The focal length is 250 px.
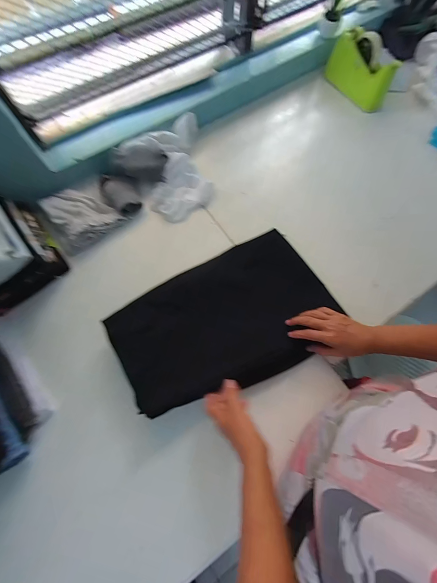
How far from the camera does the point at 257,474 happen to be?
31.0 cm

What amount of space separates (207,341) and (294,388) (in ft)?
0.65

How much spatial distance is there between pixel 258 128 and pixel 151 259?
1.675 ft

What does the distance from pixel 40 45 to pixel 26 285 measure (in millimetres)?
472

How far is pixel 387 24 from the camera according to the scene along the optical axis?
786mm

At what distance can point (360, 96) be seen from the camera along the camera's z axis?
0.72m

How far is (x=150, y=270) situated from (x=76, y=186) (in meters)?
0.27

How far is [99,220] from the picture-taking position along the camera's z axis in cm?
56.1

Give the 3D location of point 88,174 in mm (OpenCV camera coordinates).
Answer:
(-301, -271, 572)

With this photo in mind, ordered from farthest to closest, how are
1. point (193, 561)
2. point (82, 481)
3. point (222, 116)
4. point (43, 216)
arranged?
1. point (222, 116)
2. point (43, 216)
3. point (82, 481)
4. point (193, 561)

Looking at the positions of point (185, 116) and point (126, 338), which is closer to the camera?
point (126, 338)

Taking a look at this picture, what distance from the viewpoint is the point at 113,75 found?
584mm

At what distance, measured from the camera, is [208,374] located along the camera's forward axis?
0.48m

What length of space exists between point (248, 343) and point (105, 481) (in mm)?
388

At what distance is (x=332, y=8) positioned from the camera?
2.155ft

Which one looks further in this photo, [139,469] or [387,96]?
[387,96]

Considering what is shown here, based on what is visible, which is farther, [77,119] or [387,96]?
[387,96]

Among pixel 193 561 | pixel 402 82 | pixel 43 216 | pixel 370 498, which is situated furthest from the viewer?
pixel 402 82

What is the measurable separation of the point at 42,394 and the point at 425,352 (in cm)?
66.2

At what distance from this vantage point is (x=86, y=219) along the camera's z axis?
55.1 cm

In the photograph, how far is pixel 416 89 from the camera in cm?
72.0

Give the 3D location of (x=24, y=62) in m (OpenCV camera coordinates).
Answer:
(-0.383, -0.453, 0.486)

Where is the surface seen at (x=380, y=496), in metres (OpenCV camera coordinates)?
(0.111, 0.141, 0.169)
